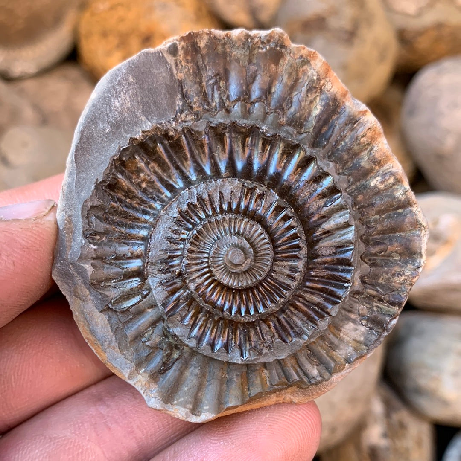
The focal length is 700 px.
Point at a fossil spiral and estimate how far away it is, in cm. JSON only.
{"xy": [233, 226], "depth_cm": 14.2}
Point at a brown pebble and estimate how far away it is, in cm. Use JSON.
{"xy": [348, 400], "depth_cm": 20.2}
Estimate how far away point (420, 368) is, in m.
0.211
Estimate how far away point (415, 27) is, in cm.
23.8
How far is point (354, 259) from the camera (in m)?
0.143
